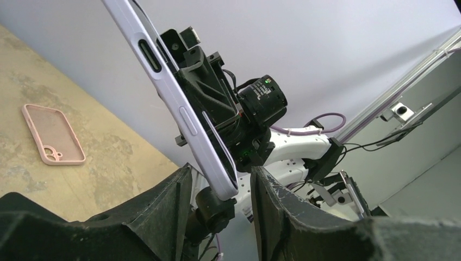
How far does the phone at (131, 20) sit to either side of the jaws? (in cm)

That's 4.5 centimetres to the left.

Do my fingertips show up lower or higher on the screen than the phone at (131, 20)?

In the photo, the fingertips appear lower than the phone at (131, 20).

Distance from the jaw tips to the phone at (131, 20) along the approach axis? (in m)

0.043 metres or so.

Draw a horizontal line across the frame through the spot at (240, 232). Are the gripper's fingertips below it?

No.

